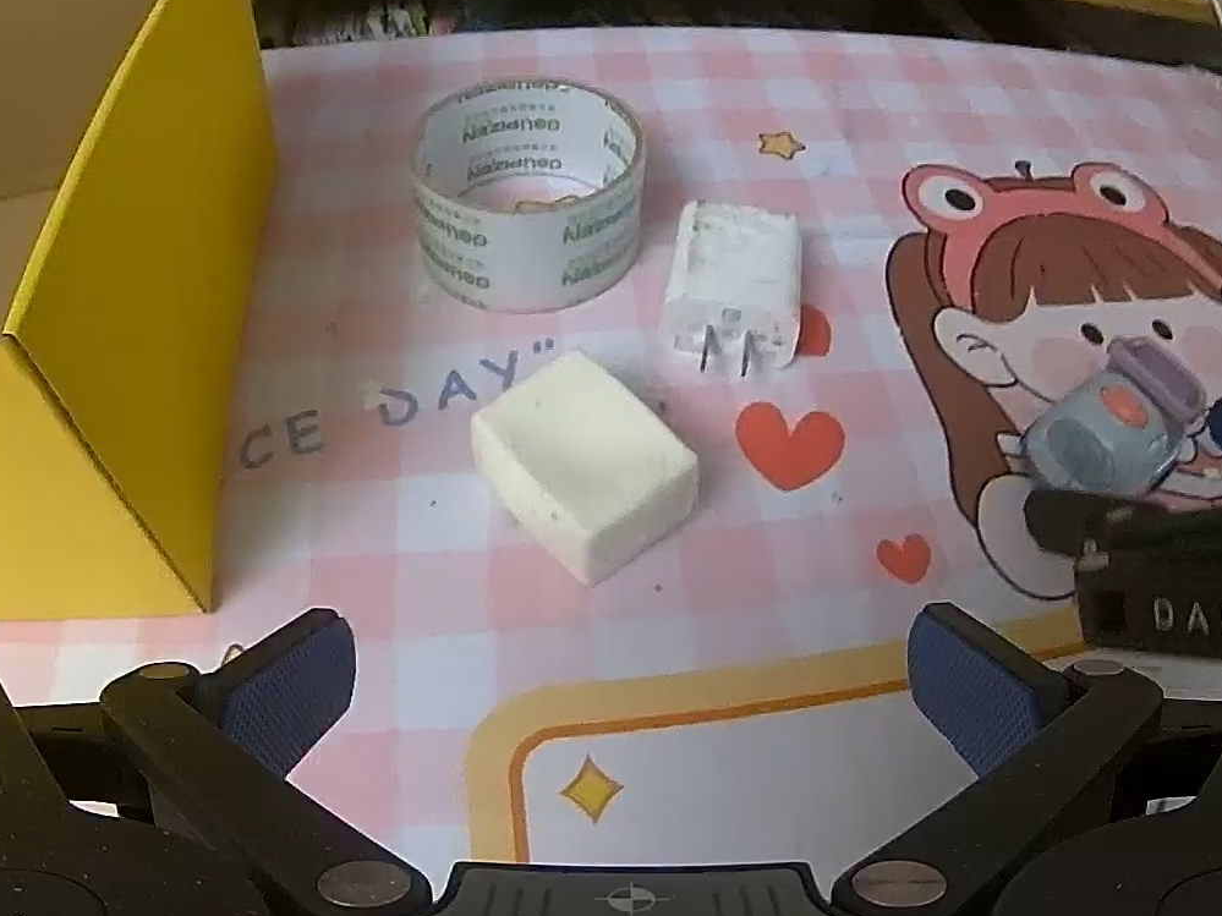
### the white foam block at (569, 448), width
5.7 cm or so.

